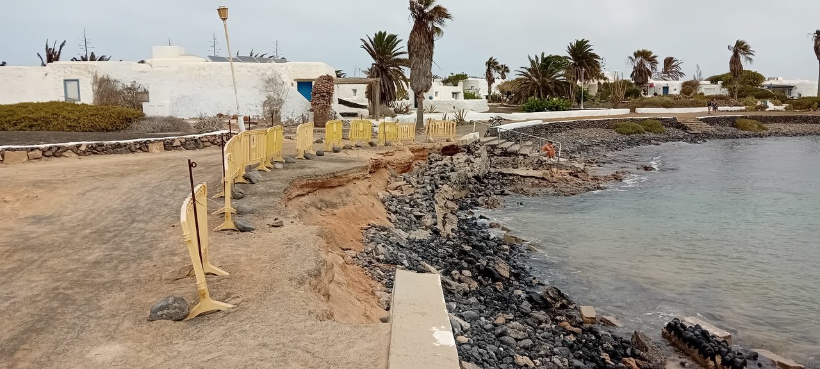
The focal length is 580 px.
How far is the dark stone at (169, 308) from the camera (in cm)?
500.8
